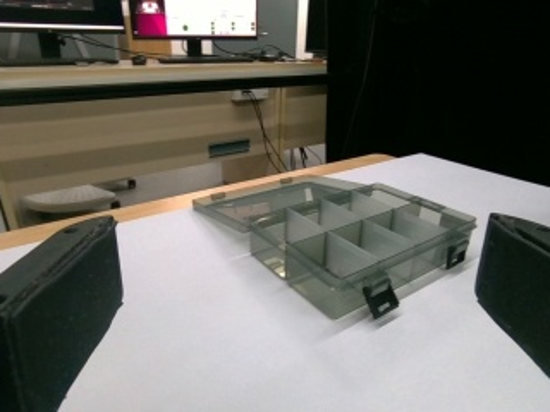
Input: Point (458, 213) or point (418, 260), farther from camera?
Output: That would be point (458, 213).
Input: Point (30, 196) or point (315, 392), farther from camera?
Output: That would be point (30, 196).
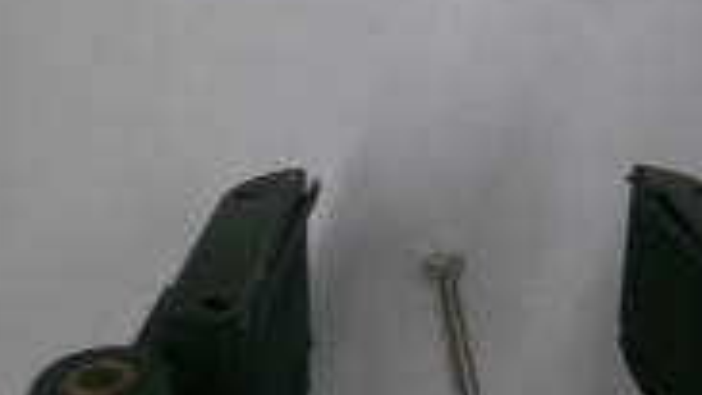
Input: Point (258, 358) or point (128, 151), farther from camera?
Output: That would be point (128, 151).
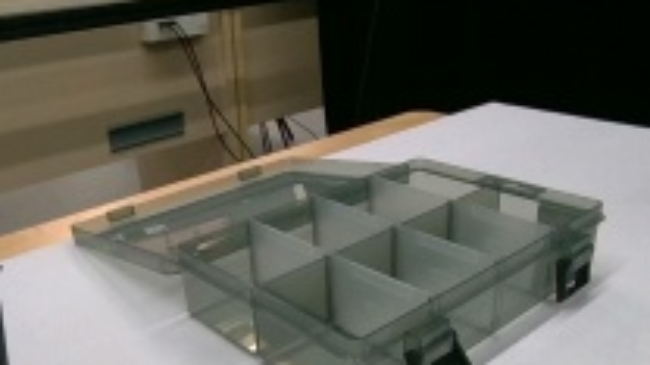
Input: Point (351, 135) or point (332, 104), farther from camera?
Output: That would be point (332, 104).
